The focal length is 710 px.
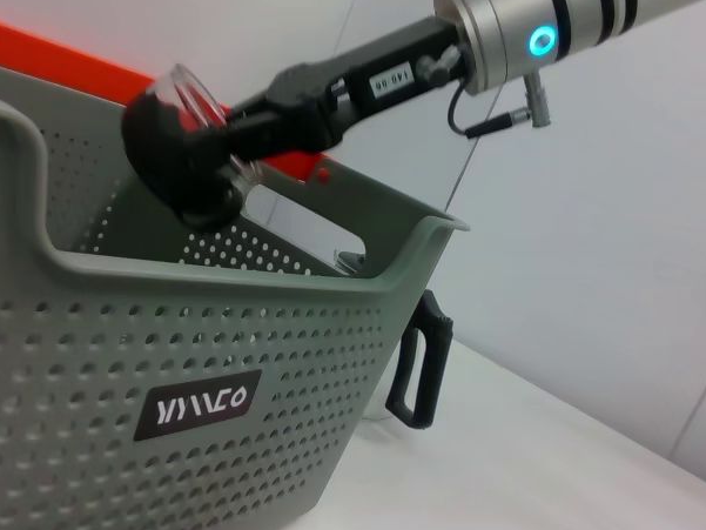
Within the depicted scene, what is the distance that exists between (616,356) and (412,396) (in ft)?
1.208

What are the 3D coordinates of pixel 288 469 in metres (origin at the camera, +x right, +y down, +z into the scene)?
(-0.032, 0.102, 0.355)

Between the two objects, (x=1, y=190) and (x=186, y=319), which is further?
(x=186, y=319)

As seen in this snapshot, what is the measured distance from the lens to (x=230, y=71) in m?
0.564

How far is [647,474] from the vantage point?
770 millimetres

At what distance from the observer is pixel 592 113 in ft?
2.951

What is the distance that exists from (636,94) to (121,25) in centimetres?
63.5

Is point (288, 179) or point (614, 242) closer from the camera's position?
point (288, 179)

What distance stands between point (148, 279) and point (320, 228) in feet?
1.754

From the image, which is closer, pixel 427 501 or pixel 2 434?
pixel 2 434

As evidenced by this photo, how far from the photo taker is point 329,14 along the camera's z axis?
0.623 m

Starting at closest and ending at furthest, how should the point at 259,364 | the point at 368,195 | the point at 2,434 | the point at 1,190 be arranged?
the point at 1,190
the point at 2,434
the point at 259,364
the point at 368,195

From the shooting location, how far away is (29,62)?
16.79 inches

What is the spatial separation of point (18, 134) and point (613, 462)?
28.67 inches

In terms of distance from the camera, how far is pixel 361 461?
1.720 ft

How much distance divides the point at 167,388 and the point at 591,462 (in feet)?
1.931

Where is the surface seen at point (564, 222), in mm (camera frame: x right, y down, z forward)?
(269, -54, 918)

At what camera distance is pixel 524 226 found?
94.3 cm

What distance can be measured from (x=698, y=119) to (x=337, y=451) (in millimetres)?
659

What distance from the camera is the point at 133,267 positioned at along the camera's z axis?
8.35 inches

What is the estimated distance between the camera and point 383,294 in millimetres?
351

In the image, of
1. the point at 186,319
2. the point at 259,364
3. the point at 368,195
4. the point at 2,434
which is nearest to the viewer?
the point at 2,434

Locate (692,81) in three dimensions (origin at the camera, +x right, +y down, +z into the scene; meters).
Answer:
(0.393, -0.213, 0.845)
